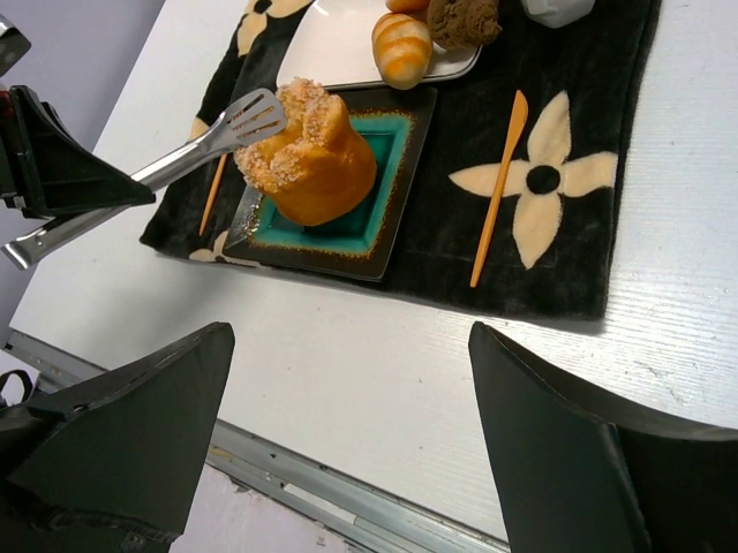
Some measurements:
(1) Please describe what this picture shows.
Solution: A robotic gripper's dark jaws are seen above a white table, on which a black floral cloth holds plates of bread-like items and an orange knife, while metal tongs extend in from the left.
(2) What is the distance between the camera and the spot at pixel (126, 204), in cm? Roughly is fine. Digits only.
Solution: 39
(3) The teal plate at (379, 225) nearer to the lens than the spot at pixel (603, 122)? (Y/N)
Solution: N
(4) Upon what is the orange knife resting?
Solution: The orange knife is resting on the black cloth with the cream flower pattern.
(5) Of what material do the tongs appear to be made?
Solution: Shiny metal, possibly stainless steel
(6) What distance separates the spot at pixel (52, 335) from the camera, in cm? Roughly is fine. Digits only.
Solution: 66
